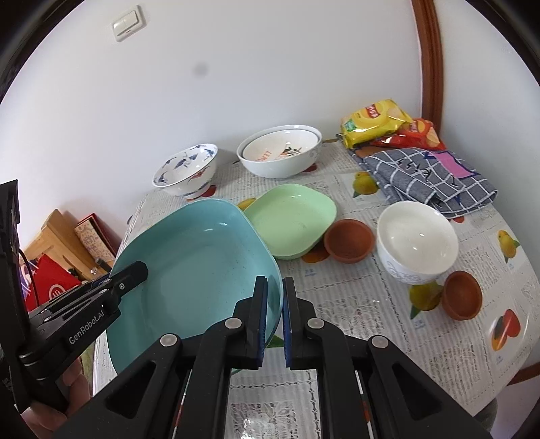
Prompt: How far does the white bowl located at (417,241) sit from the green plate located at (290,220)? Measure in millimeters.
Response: roughly 214 millimeters

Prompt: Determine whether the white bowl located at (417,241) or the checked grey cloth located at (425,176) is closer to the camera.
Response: the white bowl

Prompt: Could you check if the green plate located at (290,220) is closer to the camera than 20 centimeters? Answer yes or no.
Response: no

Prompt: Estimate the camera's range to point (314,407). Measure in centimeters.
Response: roughly 16.8 centimeters

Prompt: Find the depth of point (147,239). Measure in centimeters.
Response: roughly 16.2 centimeters

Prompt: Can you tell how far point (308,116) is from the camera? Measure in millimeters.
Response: roughly 509 millimeters

